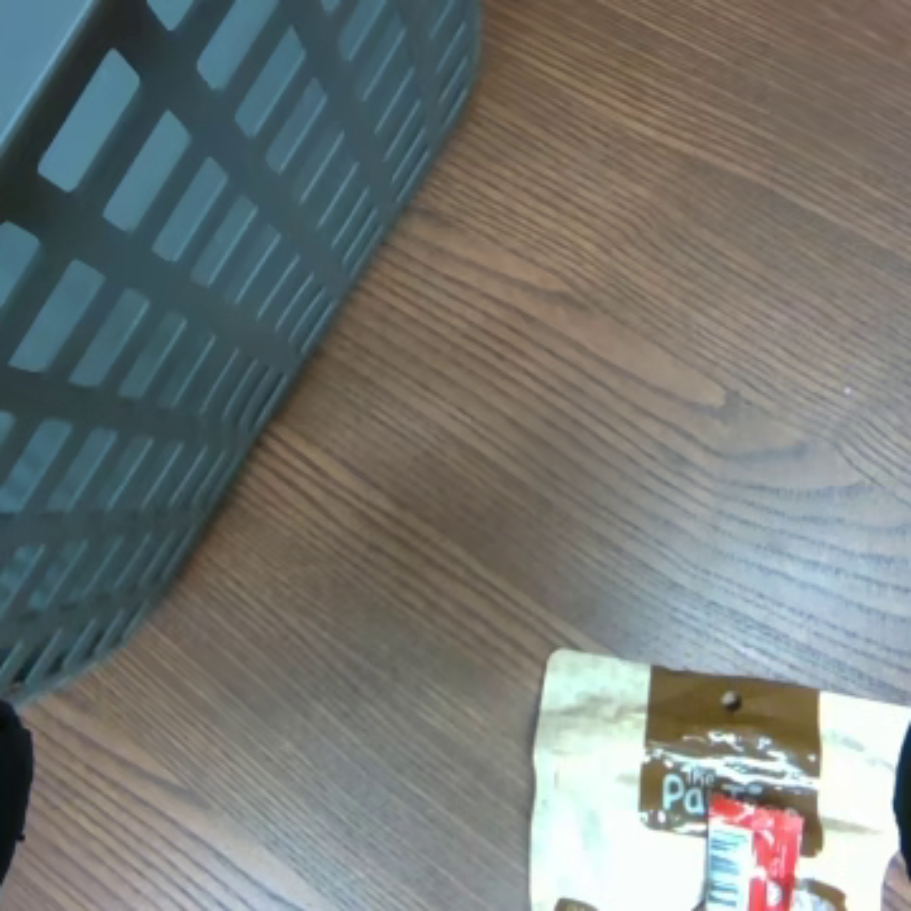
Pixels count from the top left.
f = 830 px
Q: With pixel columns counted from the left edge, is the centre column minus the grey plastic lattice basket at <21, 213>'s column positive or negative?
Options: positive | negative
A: positive
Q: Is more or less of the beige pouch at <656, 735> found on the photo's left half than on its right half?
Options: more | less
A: less
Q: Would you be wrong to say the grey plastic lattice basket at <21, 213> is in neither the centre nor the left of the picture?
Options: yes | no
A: yes
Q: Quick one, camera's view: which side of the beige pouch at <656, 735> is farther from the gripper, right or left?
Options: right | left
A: right
